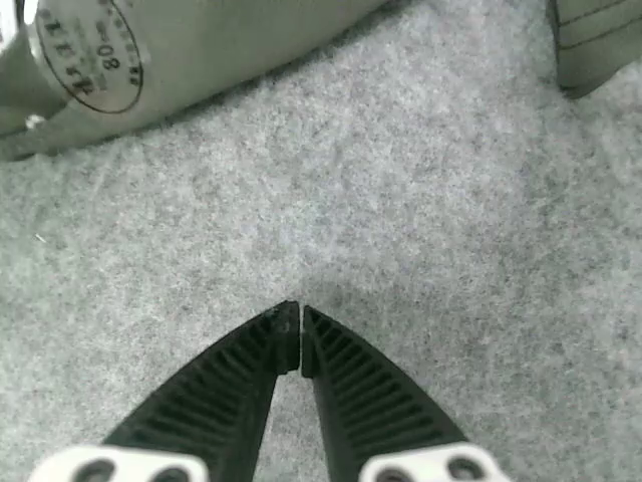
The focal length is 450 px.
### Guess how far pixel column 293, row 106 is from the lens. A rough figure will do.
Looks like 14 centimeters.

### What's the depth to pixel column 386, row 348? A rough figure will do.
Approximately 14 centimeters.

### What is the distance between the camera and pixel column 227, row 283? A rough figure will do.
Close to 14 centimeters.

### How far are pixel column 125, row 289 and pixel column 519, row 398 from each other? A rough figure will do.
About 12 centimeters, straight-line.

